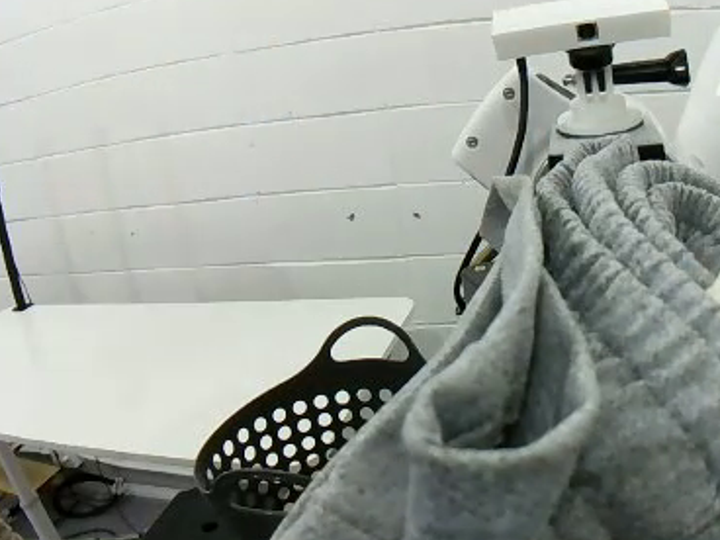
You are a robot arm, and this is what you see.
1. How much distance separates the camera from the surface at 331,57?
The camera sees the surface at 331,57 at a depth of 1687 mm.
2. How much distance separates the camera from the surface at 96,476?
The camera sees the surface at 96,476 at a depth of 2439 mm.
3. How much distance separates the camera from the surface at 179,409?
The camera sees the surface at 179,409 at a depth of 1097 mm.
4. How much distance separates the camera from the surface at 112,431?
The camera sees the surface at 112,431 at a depth of 1061 mm.
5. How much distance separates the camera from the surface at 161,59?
The camera sees the surface at 161,59 at a depth of 1784 mm.
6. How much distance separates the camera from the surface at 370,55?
The camera sees the surface at 370,55 at a depth of 1664 mm.
